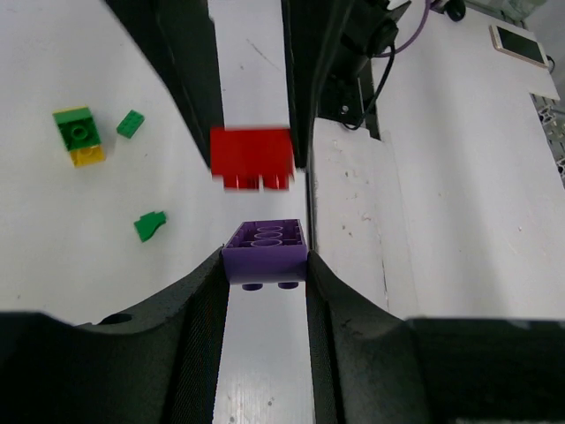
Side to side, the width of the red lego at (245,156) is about 0.03 m.
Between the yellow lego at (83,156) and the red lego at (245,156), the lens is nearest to the red lego.
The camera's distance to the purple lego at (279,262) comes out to 0.13 m.
